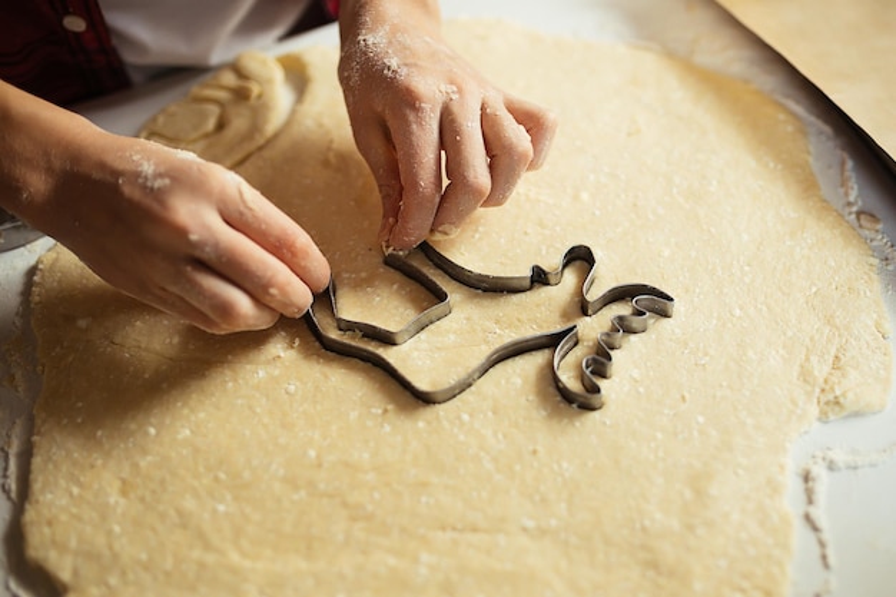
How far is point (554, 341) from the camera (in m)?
0.494
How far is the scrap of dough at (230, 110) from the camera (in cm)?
61.0
